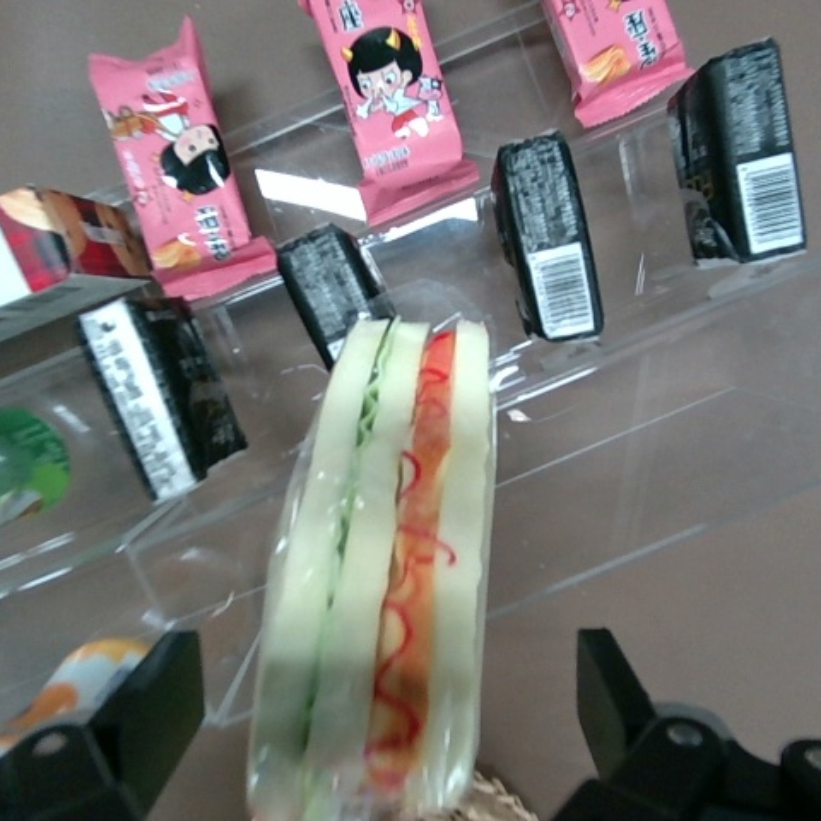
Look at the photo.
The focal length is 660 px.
For the fingertips to be even with the sandwich at [389, 582], the arm must advance 0.014 m.
Lining up the fingers on the sandwich at [389, 582] means moving them 0.002 m to the left and 0.008 m up.
